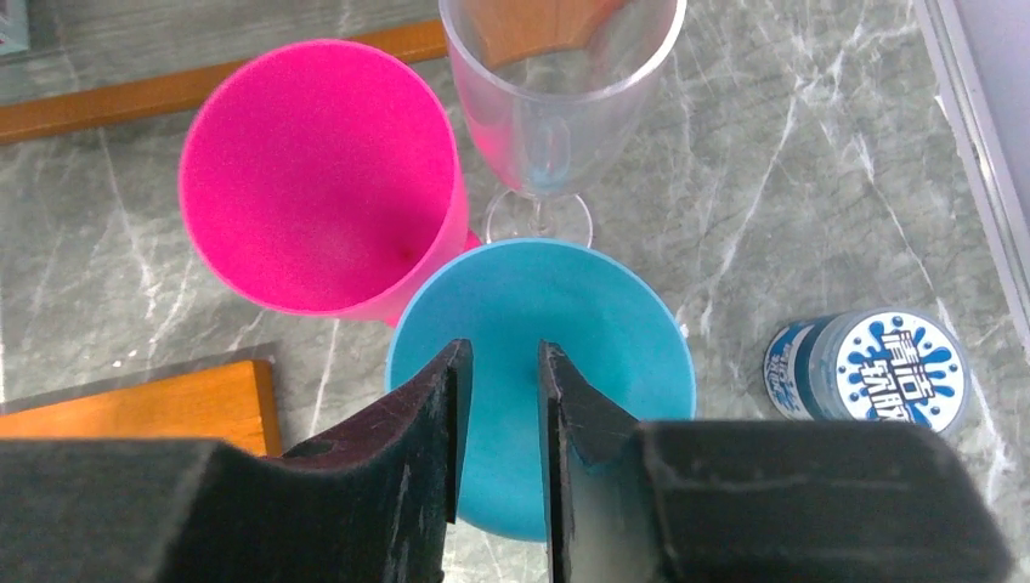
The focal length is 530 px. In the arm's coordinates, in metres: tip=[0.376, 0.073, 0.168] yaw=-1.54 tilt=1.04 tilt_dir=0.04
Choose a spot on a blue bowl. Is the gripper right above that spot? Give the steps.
Blue bowl: pixel (531, 290)
Where the gripper would land: (507, 357)
Offset right in the image ≈ 0.008 m
Offset up in the image ≈ 0.021 m
Image right, in the arm's axes = (cos(yaw), sin(yaw)) = (cos(-1.54), sin(-1.54)) = (0.031, -1.000)
Image up, in the arm's axes = (-sin(yaw), cos(yaw)) = (1.000, 0.031)
Move = offset right * image right + offset up * image up = 0.008 * (0.031, -1.000) + 0.021 * (1.000, 0.031) = (0.021, -0.007) m
Goal = tip + move = (0.376, 0.073) + (0.021, -0.007) = (0.397, 0.066) m
Distance to move = sqrt(0.021^2 + (-0.007)^2) = 0.022 m
Lined up (within 0.02 m)? 0.022 >= 0.02, so no
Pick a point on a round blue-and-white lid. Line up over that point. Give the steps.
Round blue-and-white lid: pixel (903, 373)
Where the gripper would land: (507, 357)
Offset right in the image ≈ 0.175 m
Offset up in the image ≈ -0.005 m
Image right, in the arm's axes = (cos(yaw), sin(yaw)) = (cos(-1.54), sin(-1.54)) = (0.031, -1.000)
Image up, in the arm's axes = (-sin(yaw), cos(yaw)) = (1.000, 0.031)
Move = offset right * image right + offset up * image up = 0.175 * (0.031, -1.000) + (-0.005) * (1.000, 0.031) = (0.000, -0.175) m
Goal = tip + move = (0.376, 0.073) + (0.000, -0.175) = (0.376, -0.102) m
Distance to move = sqrt(0.000^2 + (-0.175)^2) = 0.175 m
Lined up before moving (within 0.02 m)? 0.175 >= 0.02, so no
